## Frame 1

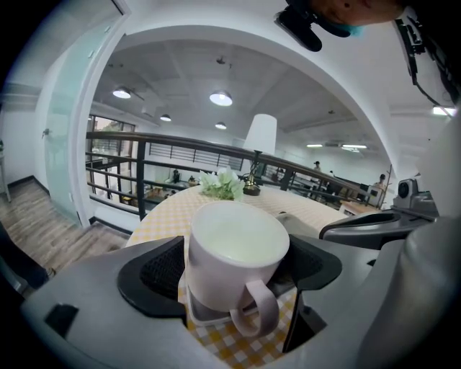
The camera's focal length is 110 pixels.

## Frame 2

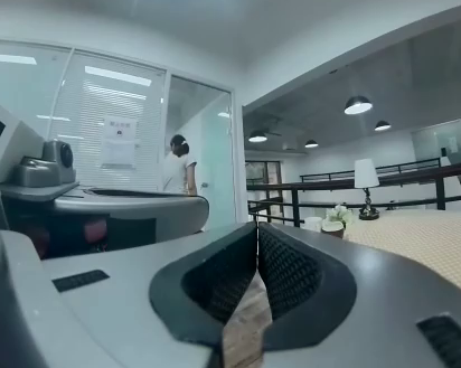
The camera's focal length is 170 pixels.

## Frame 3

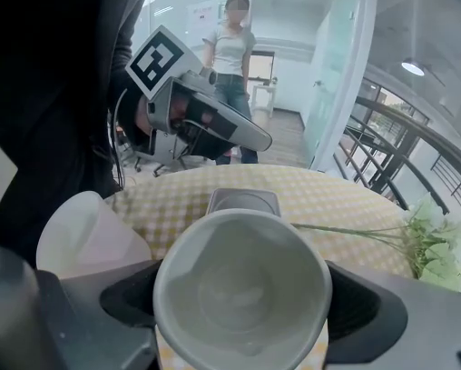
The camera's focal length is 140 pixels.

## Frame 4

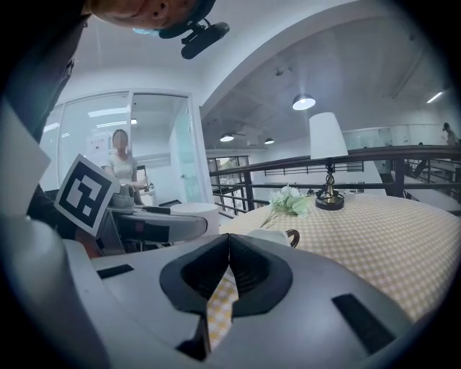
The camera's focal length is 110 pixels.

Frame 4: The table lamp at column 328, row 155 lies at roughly 1.0 ft from the camera.
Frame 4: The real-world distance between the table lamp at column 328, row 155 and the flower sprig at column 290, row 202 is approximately 0.7 ft.
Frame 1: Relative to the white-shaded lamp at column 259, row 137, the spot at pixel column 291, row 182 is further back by 12.8 ft.
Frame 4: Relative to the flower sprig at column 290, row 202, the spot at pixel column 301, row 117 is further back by 10.9 ft.
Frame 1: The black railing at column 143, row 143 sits 2.3 ft from the camera.
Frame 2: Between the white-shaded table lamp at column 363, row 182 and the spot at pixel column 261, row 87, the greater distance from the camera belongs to the spot at pixel column 261, row 87.
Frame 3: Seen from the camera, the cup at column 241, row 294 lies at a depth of 0.3 ft.
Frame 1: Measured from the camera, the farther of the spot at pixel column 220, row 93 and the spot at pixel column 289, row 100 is the spot at pixel column 289, row 100.
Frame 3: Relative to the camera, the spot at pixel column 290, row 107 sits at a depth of 11.0 ft.
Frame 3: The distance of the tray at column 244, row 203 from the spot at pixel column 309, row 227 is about 0.3 ft.
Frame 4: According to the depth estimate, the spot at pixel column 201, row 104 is 5.0 ft from the camera.
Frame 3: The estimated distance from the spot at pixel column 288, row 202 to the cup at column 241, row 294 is 0.5 ft.
